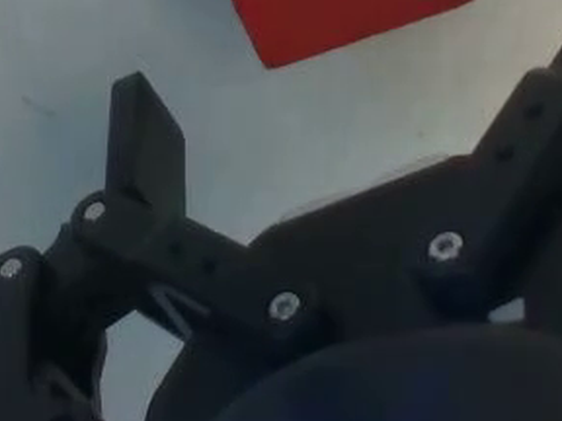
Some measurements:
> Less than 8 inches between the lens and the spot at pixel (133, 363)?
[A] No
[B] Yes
[A]
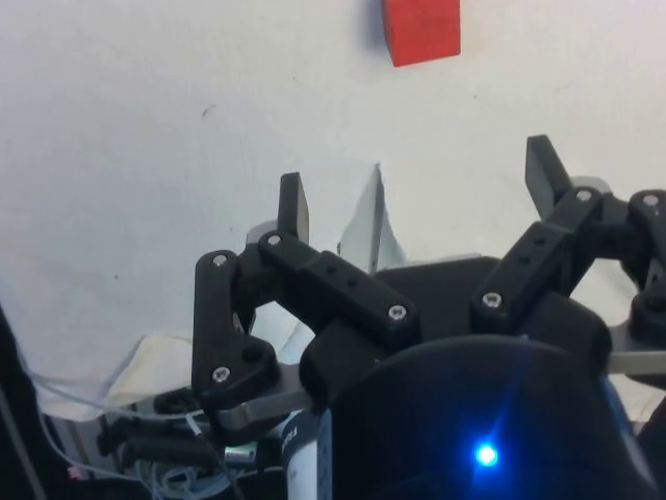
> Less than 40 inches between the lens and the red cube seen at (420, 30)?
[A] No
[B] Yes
[B]
